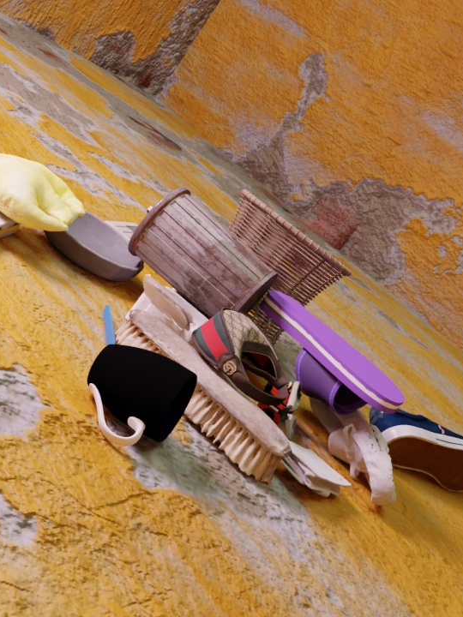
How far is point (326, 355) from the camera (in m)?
1.109
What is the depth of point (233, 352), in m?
1.002
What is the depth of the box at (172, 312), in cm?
108.8
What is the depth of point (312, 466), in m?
0.992
